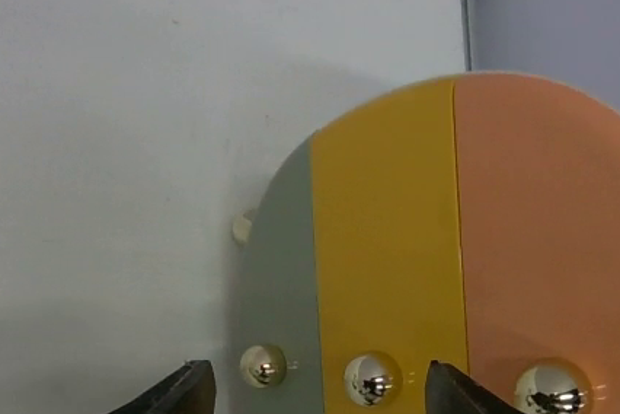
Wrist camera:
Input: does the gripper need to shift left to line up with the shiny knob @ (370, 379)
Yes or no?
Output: No.
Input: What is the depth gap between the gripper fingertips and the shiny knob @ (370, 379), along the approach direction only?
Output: 1.5 in.
